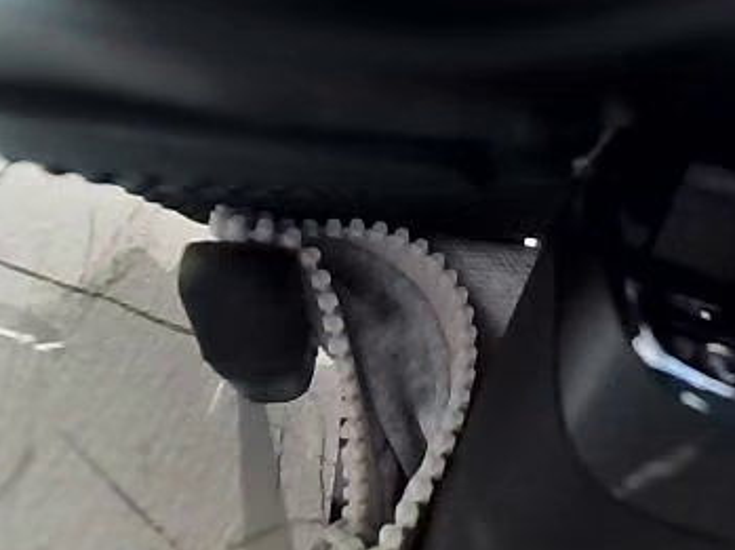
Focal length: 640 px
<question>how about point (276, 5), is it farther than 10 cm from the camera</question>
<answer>no</answer>
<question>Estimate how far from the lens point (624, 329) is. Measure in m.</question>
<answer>Point (624, 329) lies at roughly 0.060 m from the camera.</answer>
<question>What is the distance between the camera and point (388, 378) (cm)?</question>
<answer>Along the camera's viewing axis, point (388, 378) is 11.5 cm out.</answer>
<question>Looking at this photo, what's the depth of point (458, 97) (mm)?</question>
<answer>The z-distance from the camera to point (458, 97) is 62 mm.</answer>
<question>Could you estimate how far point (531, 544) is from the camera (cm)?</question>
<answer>In this image, the depth of point (531, 544) is roughly 7.6 cm.</answer>
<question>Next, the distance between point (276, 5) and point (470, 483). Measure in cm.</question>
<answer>A string stretched from point (276, 5) to point (470, 483) would measure 6.2 cm.</answer>
